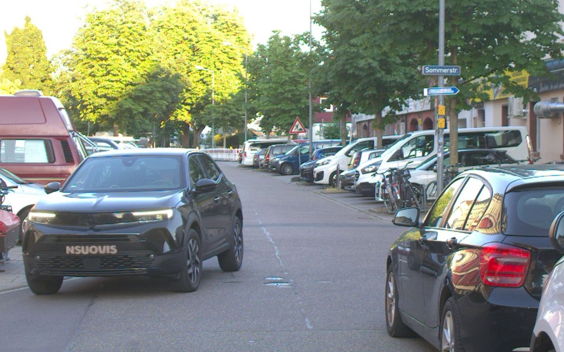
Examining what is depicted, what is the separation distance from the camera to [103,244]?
14125mm

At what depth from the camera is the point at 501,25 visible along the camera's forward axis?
32.7 metres

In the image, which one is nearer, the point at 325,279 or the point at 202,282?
the point at 202,282

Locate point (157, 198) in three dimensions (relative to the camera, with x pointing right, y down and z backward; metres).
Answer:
(-1.30, 0.24, -14.61)

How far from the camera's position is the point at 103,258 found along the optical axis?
14276mm

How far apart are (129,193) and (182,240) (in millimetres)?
1079

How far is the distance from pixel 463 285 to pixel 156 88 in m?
71.3

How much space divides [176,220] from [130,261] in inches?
25.2

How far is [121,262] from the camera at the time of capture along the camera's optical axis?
14.2 metres

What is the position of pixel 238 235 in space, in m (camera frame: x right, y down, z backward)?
(-0.50, 0.69, -16.17)

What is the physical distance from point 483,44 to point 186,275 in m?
20.6

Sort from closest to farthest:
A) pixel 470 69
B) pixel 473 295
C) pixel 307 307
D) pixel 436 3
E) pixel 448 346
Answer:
pixel 473 295
pixel 448 346
pixel 307 307
pixel 470 69
pixel 436 3

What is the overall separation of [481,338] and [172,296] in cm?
674

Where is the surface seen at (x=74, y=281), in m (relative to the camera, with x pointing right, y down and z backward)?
(-2.23, 1.13, -14.95)

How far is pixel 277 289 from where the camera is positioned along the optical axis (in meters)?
15.0

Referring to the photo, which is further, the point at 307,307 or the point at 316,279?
the point at 316,279

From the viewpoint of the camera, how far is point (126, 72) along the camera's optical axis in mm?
79321

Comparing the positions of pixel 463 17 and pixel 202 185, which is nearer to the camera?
pixel 202 185

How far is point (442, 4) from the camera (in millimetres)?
31981

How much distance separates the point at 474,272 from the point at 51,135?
679 inches

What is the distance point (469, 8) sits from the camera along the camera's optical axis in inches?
1282

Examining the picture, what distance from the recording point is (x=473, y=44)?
3275 cm

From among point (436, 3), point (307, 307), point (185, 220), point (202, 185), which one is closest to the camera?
point (307, 307)
